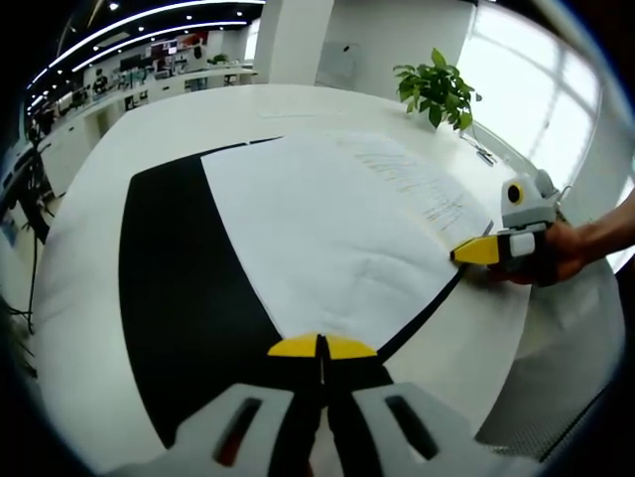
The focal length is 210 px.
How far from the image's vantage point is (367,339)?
0.406ft

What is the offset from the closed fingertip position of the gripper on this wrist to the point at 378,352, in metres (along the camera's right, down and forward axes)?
(0.036, 0.017, 0.006)

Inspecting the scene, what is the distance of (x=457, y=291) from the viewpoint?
168 mm

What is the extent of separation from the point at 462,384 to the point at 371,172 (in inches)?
10.35

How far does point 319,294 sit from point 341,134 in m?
0.310

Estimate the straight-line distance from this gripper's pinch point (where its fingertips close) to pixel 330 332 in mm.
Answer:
9

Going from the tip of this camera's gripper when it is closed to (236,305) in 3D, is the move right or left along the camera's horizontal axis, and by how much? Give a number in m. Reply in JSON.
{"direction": "left", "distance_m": 0.059}

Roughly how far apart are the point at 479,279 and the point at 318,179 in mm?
223

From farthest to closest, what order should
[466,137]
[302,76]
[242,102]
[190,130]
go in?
1. [302,76]
2. [466,137]
3. [242,102]
4. [190,130]

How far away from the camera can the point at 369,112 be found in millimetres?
617

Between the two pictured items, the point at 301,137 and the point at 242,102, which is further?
the point at 242,102

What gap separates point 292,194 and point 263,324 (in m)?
0.133

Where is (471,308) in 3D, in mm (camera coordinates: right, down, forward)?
(149, 68, 157)

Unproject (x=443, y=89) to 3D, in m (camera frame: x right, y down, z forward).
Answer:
(0.498, -0.601, 0.576)

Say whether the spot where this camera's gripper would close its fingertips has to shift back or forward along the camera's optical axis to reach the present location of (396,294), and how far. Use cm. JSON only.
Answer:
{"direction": "forward", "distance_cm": 3.4}

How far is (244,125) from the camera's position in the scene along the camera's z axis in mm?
339

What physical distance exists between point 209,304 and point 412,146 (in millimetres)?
509

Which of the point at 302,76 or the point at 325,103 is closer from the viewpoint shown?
the point at 325,103

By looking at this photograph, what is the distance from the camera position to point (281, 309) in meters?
0.129

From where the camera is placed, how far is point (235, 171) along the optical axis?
225 mm

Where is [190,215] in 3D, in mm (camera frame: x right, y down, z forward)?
(-122, -22, 170)

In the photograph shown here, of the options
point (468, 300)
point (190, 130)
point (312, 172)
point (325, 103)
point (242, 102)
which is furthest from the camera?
point (325, 103)

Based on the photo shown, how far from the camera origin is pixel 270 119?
377mm

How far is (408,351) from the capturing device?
4.90 inches

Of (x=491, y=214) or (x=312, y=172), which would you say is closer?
(x=312, y=172)

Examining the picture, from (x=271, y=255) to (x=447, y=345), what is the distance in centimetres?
16.0

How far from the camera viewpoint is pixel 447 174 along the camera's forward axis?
374mm
